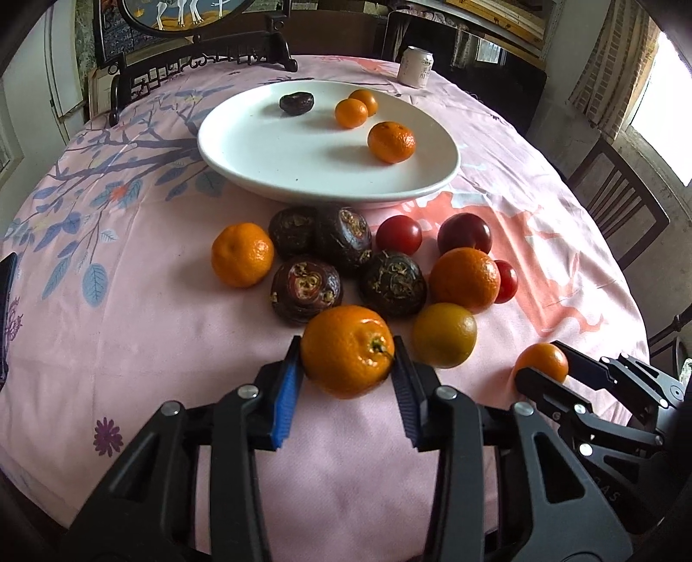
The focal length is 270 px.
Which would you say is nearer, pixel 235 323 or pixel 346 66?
pixel 235 323

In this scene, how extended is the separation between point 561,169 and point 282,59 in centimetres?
153.0

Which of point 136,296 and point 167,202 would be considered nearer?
point 136,296

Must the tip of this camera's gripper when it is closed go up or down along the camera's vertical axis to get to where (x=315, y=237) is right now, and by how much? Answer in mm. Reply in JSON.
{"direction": "up", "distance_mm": 56}

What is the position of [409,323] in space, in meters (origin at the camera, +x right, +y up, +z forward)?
(0.038, -0.029, 0.154)

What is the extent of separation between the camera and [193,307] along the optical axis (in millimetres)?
141

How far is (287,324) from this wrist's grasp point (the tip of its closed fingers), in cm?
3.6

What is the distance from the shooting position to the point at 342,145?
0.245m

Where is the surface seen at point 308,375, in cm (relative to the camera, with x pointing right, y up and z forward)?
(-1.6, -4.2, 10.4)

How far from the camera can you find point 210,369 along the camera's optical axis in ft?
0.403

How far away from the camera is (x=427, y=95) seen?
38.0cm

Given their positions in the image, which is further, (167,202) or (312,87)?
(312,87)

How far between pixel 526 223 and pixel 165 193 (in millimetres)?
346

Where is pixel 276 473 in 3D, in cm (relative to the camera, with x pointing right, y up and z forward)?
(-3.3, -9.5, 9.7)

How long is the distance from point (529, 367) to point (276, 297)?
0.490 ft

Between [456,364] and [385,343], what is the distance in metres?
0.052

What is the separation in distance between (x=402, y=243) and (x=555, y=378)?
0.132 meters

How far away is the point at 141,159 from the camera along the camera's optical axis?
21.6cm

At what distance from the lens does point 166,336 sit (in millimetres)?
127

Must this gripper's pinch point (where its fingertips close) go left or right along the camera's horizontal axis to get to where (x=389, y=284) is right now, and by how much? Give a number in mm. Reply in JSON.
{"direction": "right", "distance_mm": 24}

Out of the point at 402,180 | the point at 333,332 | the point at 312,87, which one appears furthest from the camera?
the point at 312,87

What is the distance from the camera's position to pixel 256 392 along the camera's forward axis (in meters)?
0.077

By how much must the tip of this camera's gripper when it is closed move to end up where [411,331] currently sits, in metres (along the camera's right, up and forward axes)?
(0.036, 0.003, 0.011)

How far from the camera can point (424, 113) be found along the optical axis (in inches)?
10.66

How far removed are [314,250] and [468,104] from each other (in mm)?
505

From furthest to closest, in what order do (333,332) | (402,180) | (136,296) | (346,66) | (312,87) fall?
1. (346,66)
2. (312,87)
3. (402,180)
4. (136,296)
5. (333,332)

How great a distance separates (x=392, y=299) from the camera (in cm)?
14.4
